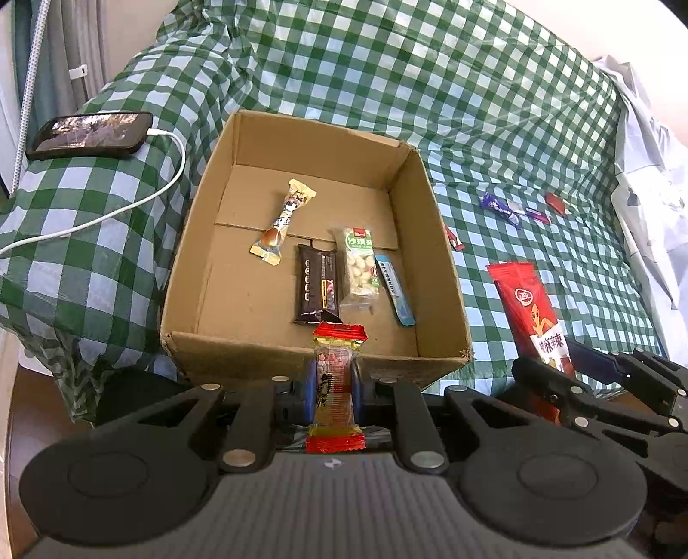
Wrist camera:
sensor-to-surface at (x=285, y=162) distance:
47 centimeters
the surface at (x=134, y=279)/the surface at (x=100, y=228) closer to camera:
the surface at (x=100, y=228)
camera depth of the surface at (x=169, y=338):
21 centimeters
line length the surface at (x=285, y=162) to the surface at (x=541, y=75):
71 centimeters
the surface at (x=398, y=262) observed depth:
44 centimeters
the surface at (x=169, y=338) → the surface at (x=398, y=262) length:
32 centimeters
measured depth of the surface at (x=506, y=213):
61 centimeters
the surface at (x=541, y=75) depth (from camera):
56 centimeters
